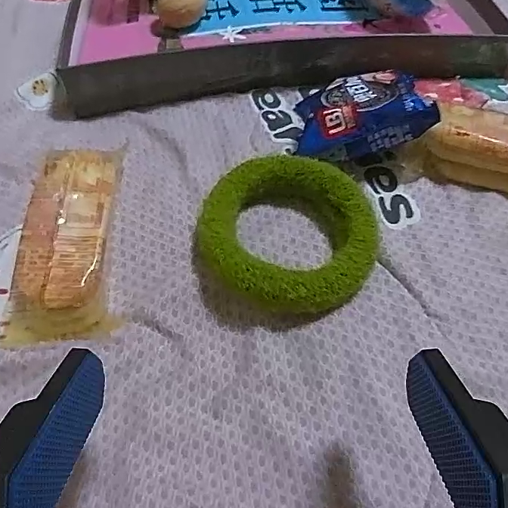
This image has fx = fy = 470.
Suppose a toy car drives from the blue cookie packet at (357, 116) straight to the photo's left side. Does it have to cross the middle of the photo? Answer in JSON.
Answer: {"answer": "yes"}
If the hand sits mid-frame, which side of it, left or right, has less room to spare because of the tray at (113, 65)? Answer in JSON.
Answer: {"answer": "left"}
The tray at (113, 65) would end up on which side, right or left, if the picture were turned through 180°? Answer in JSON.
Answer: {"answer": "right"}
